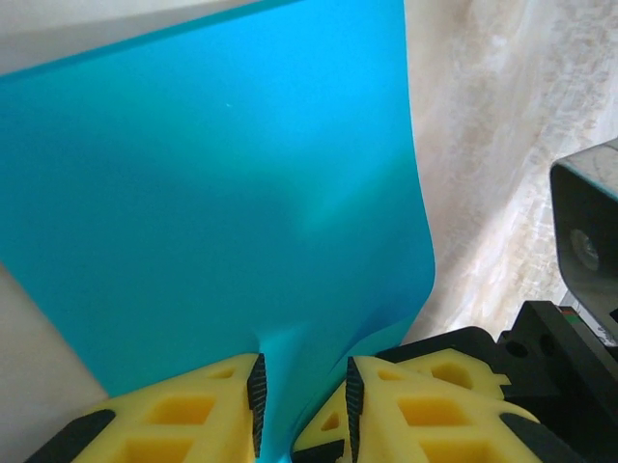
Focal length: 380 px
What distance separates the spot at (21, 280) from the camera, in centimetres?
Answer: 5.4
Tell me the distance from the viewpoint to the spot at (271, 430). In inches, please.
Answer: 4.3
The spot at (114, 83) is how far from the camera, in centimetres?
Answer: 5.5
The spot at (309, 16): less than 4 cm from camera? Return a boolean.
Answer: False
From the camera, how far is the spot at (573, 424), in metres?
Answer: 0.103
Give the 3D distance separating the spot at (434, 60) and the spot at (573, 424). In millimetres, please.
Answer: 111
